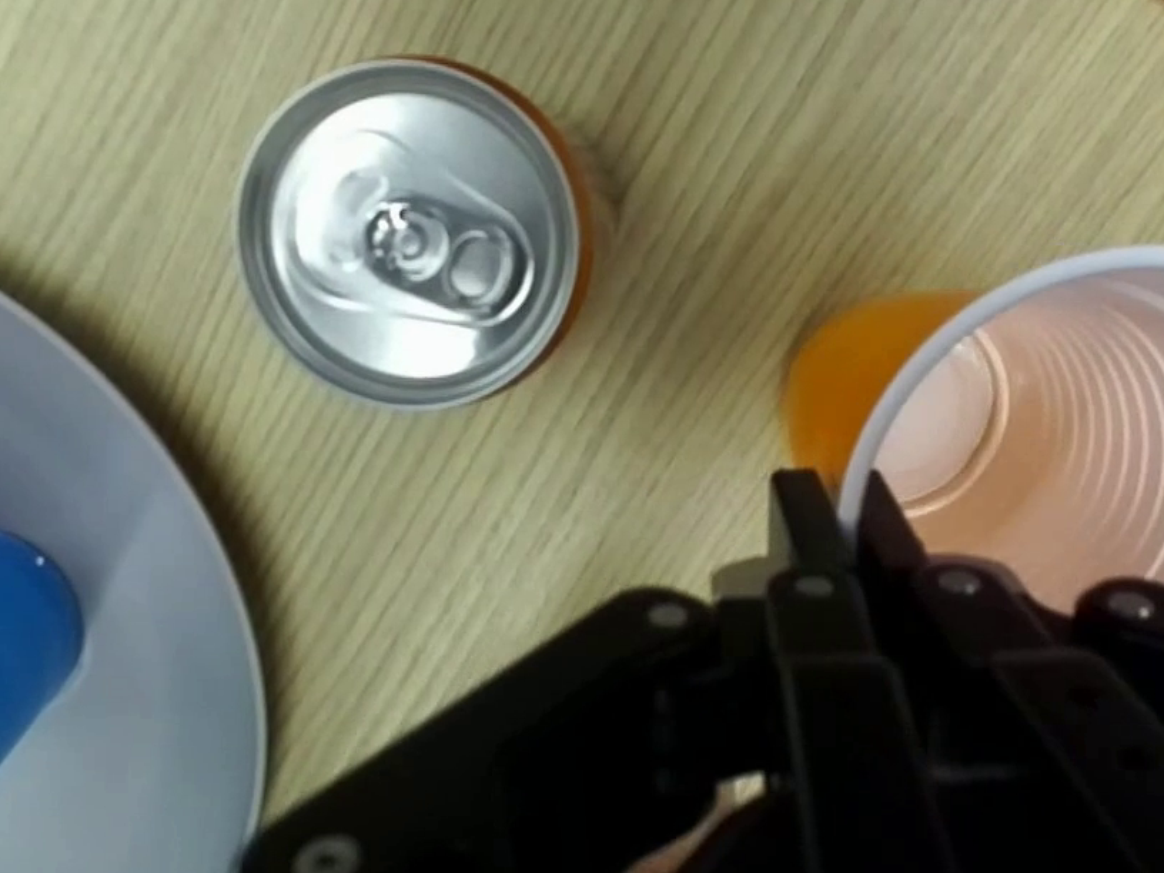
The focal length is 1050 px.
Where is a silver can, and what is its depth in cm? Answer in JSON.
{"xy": [418, 198], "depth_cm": 16.2}
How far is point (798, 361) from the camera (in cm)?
26.5
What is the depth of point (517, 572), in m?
0.288
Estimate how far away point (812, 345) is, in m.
0.259
